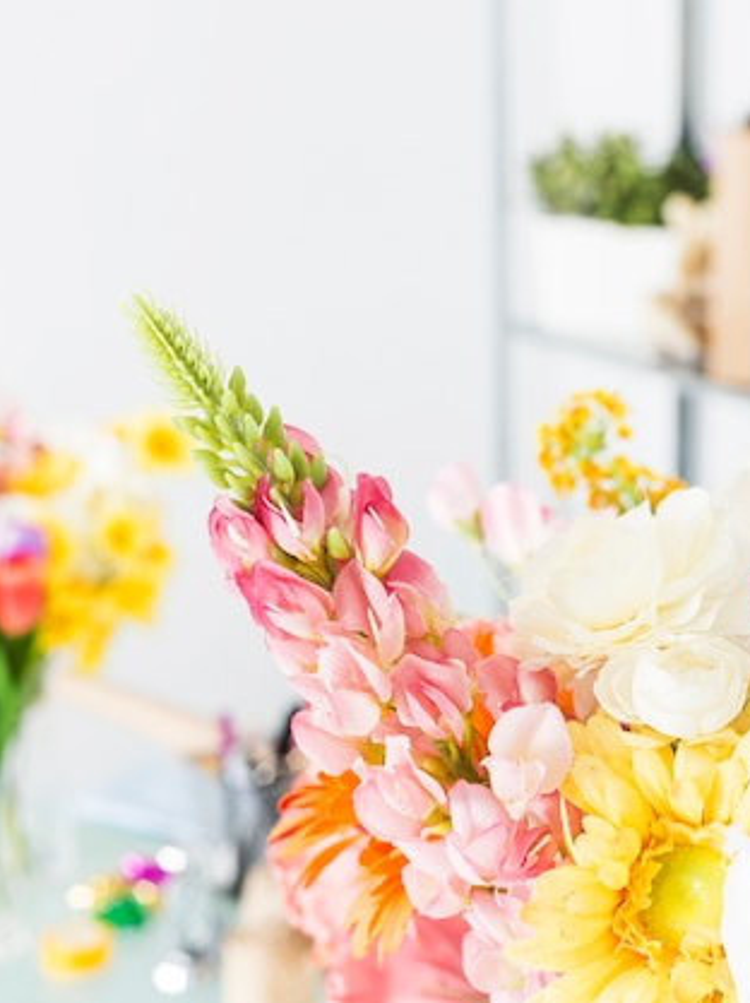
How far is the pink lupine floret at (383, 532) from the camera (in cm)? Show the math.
Edge pixels: (374, 475), (382, 577)
Actual size ≈ 2.1 cm
Size in pixels = sqrt((382 - 374)^2 + (577 - 475)^2) = 102 px
Focal length ≈ 1700 px
Depth = focal length * actual size / size in pixels = 1700 * 2.1 / 102 = 35.0 cm
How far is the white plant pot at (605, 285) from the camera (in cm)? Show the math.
Edge pixels: (511, 253), (675, 274)
Actual size ≈ 19.7 cm
Size in pixels = sqrt((675 - 511)^2 + (274 - 253)^2) = 165 px
Depth = focal length * actual size / size in pixels = 1700 * 19.7 / 165 = 203.0 cm
